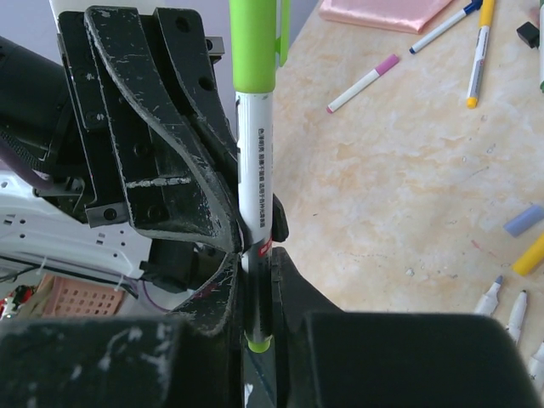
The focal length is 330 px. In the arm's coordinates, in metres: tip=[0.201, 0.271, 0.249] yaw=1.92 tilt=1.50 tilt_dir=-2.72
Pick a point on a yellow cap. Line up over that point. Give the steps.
Yellow cap: pixel (533, 255)
Spot straight below the gripper: (263, 251)
Error right in the image ≈ 0.075 m
Error up in the image ≈ 0.047 m
Image right, in the arm's axes = (cos(yaw), sin(yaw)) = (cos(1.92), sin(1.92)) = (-0.342, 0.940)
Image up, in the arm's axes = (-sin(yaw), cos(yaw)) = (-0.940, -0.342)
Move = error right * image right + error up * image up = 0.075 * (-0.342, 0.940) + 0.047 * (-0.940, -0.342) = (-0.070, 0.054) m
Target = tip + move = (0.201, 0.271) + (-0.070, 0.054) = (0.131, 0.325) m
Distance to move = sqrt((-0.070)^2 + 0.054^2) = 0.088 m
Lined up before moving (within 0.02 m)? 0.088 >= 0.02, so no
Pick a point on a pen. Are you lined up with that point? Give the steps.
Pen: pixel (486, 14)
Spot straight below the gripper: (263, 251)
Error right in the image ≈ 0.136 m
Error up in the image ≈ 0.320 m
Image right, in the arm's axes = (cos(yaw), sin(yaw)) = (cos(1.92), sin(1.92)) = (-0.342, 0.940)
Image up, in the arm's axes = (-sin(yaw), cos(yaw)) = (-0.940, -0.342)
Move = error right * image right + error up * image up = 0.136 * (-0.342, 0.940) + 0.320 * (-0.940, -0.342) = (-0.347, 0.018) m
Target = tip + move = (0.201, 0.271) + (-0.347, 0.018) = (-0.146, 0.289) m
Distance to move = sqrt((-0.347)^2 + 0.018^2) = 0.347 m
Lined up (within 0.02 m)? 0.347 >= 0.02, so no
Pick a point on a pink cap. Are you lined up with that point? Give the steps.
Pink cap: pixel (389, 63)
Spot straight below the gripper: (263, 251)
Error right in the image ≈ 0.022 m
Error up in the image ≈ 0.357 m
Image right, in the arm's axes = (cos(yaw), sin(yaw)) = (cos(1.92), sin(1.92)) = (-0.342, 0.940)
Image up, in the arm's axes = (-sin(yaw), cos(yaw)) = (-0.940, -0.342)
Move = error right * image right + error up * image up = 0.022 * (-0.342, 0.940) + 0.357 * (-0.940, -0.342) = (-0.343, -0.101) m
Target = tip + move = (0.201, 0.271) + (-0.343, -0.101) = (-0.142, 0.170) m
Distance to move = sqrt((-0.343)^2 + (-0.101)^2) = 0.358 m
Lined up (within 0.02 m)? 0.358 >= 0.02, so no
